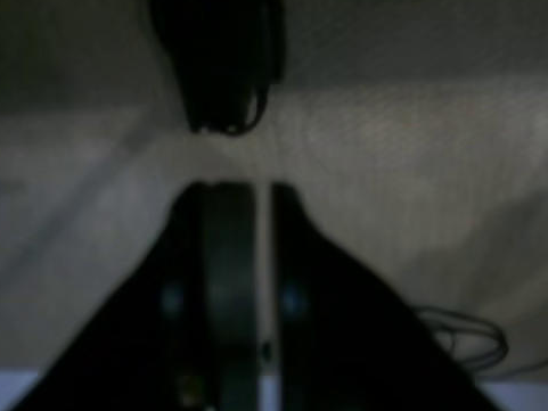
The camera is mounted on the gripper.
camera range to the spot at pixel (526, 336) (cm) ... 95.7
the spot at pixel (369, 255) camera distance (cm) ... 85.1
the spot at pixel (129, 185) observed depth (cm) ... 79.1
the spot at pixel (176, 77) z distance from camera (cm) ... 61.7
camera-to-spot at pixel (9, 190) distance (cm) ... 81.5
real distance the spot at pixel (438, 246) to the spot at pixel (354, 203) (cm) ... 13.6
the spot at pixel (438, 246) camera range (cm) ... 82.7
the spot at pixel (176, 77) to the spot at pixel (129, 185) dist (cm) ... 21.8
